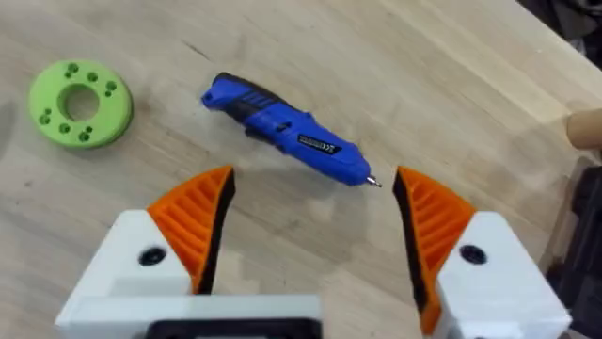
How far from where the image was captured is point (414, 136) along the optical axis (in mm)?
441

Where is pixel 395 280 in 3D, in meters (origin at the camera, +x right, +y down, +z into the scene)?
(0.123, 0.158, 0.468)

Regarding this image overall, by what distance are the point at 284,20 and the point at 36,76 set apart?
0.828 feet

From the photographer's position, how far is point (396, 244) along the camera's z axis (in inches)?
18.07

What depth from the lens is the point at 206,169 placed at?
1.258 ft

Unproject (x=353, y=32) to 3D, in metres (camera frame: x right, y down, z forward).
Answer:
(0.056, -0.153, 0.400)

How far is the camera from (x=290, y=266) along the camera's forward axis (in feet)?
1.40

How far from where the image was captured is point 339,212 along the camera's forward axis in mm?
432

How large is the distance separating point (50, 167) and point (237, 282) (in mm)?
234

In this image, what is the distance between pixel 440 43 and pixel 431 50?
15mm

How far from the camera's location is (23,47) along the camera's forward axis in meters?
0.33

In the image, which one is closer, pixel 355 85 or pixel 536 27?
pixel 355 85

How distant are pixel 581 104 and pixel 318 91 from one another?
39.9cm

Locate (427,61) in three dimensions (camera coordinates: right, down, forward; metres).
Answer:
(0.152, -0.128, 0.429)

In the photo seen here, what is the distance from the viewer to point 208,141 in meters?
0.38

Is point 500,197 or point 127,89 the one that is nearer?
point 127,89

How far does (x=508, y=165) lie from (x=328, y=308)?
1.044 ft

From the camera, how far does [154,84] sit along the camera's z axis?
0.36 metres

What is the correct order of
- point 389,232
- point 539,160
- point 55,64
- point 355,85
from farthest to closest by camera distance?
point 539,160
point 389,232
point 355,85
point 55,64

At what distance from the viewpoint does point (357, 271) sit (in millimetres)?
452

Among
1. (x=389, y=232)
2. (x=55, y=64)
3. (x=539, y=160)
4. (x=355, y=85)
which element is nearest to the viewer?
(x=55, y=64)

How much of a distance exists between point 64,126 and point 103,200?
3.35 inches

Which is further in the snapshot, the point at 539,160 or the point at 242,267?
the point at 539,160
